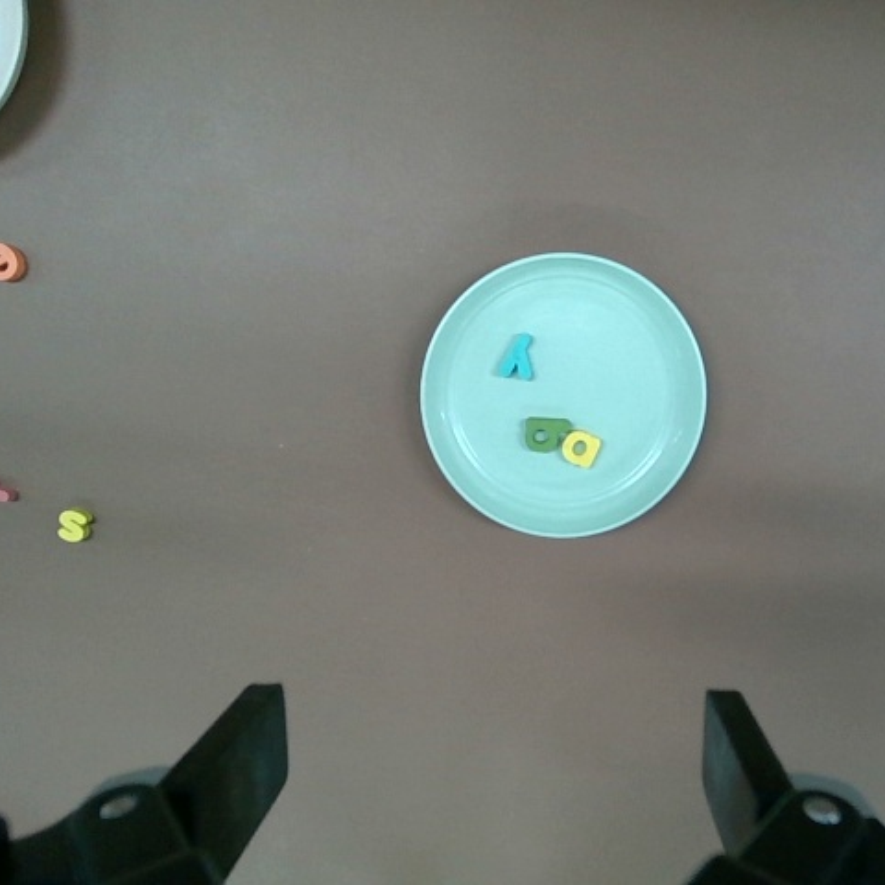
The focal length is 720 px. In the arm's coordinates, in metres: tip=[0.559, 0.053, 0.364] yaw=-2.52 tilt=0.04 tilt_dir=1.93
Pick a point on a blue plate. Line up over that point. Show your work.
Blue plate: pixel (611, 364)
Where the gripper would land: (534, 450)
Gap right in the image ≈ 0.055 m
Gap up in the image ≈ 0.061 m
Image right, in the arm's axes = (cos(yaw), sin(yaw)) = (cos(-2.52), sin(-2.52)) = (-0.813, -0.582)
Image up, in the arm's axes = (-sin(yaw), cos(yaw)) = (0.582, -0.813)
Move = gap right × image right + gap up × image up = 0.055 × (-0.813, -0.582) + 0.061 × (0.582, -0.813) = (-0.009, -0.082) m
New position = tip + move = (0.559, 0.053) + (-0.009, -0.082) = (0.550, -0.029) m
Length of the move = √((-0.009)² + (-0.082)²) = 0.082 m
Lined up before the move (within 0.02 m)? 0.082 ≥ 0.02, so no
